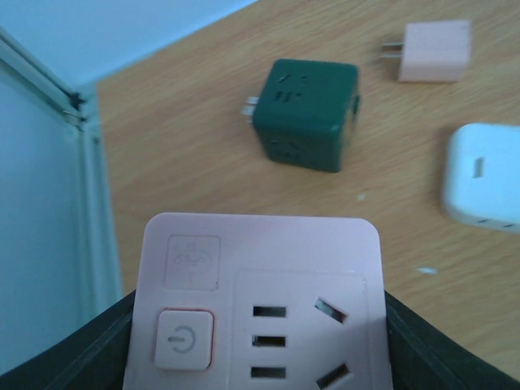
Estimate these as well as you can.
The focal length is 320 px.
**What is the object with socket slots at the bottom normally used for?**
It is used to plug in electrical devices and give them power.

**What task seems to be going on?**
Picking up or moving electrical adapters

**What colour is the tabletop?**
Light brown

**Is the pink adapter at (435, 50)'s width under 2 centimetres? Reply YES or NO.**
NO

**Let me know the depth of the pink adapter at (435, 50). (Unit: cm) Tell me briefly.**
Somewhere near 22.0 centimetres.

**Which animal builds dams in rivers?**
Beavers build dams in rivers and streams.

